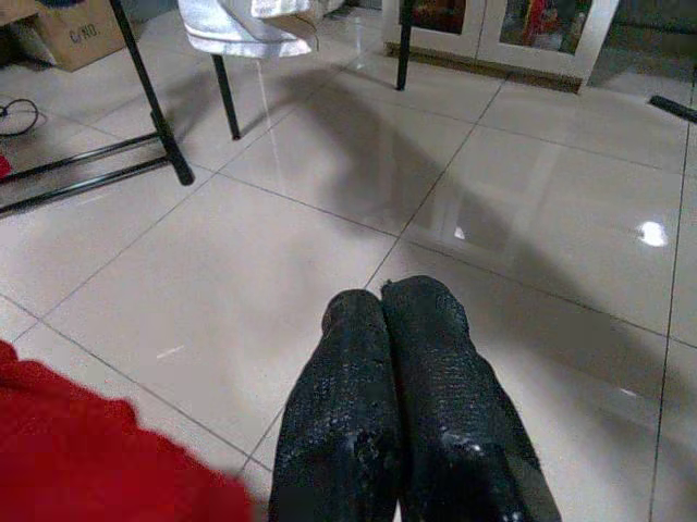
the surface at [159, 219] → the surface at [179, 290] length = 0.23 m
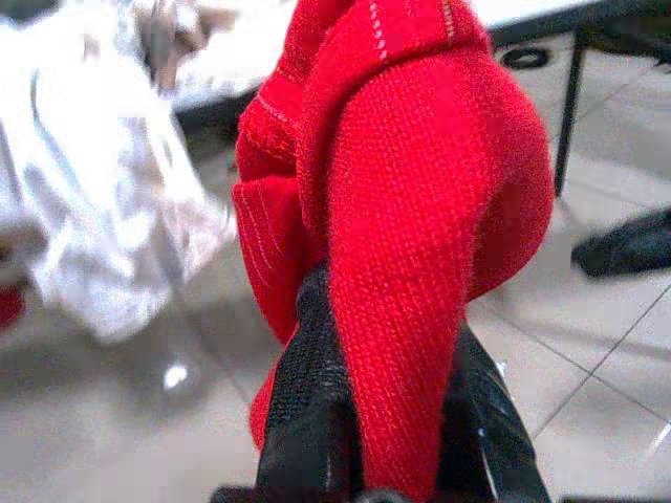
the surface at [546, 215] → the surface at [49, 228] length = 0.36 m
